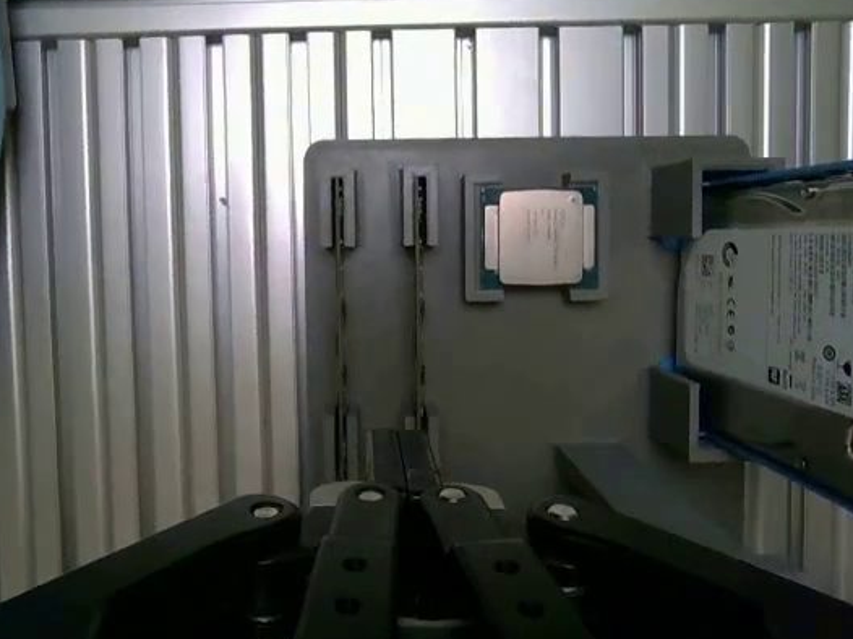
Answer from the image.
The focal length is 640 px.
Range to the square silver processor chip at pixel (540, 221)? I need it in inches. Approximately 11.2 inches.
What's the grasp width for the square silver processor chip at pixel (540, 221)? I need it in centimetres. Something like 3.8 centimetres.
